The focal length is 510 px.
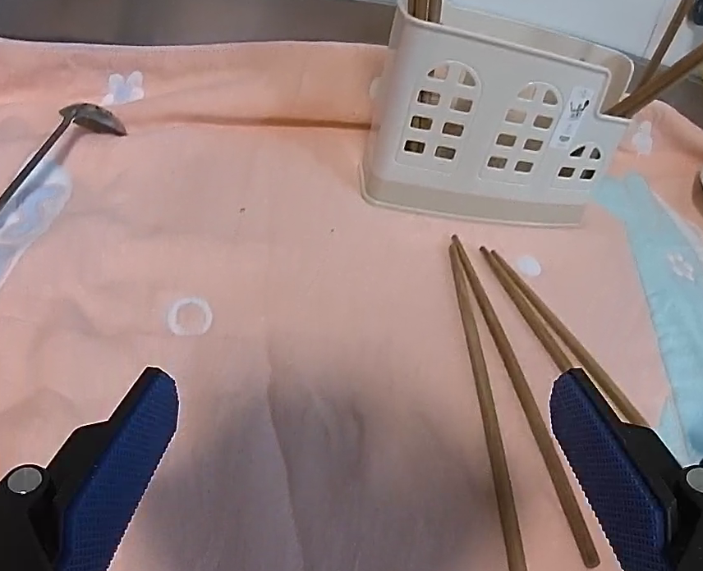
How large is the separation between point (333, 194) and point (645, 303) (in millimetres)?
258

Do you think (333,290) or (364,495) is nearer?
(364,495)

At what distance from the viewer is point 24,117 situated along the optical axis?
14.27 inches

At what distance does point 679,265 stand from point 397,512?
350mm

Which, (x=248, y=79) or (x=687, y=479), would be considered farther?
(x=248, y=79)

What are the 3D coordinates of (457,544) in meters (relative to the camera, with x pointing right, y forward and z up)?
(0.048, 0.208, -0.120)

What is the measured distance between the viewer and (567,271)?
0.359 m

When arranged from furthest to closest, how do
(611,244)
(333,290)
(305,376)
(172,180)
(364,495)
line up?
(611,244)
(172,180)
(333,290)
(305,376)
(364,495)

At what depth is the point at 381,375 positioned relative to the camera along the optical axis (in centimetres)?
26.9

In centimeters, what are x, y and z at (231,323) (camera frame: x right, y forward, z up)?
(-6.6, 27.4, -2.2)

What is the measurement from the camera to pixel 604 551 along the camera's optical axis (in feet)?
0.684

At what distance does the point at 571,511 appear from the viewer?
8.76 inches

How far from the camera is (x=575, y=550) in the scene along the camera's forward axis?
20.9cm

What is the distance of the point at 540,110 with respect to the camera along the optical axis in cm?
31.2

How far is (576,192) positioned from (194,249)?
0.292 metres

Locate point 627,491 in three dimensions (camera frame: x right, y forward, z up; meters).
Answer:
(0.048, 0.075, -0.038)

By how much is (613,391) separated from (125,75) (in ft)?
1.512

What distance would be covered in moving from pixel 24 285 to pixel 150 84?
23.3cm

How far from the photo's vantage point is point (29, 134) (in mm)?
334

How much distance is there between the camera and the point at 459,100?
0.310 meters

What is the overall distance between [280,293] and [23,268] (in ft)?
0.525

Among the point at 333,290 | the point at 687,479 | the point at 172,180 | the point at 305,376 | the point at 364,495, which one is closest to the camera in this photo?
the point at 687,479

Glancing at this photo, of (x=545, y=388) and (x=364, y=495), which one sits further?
(x=545, y=388)
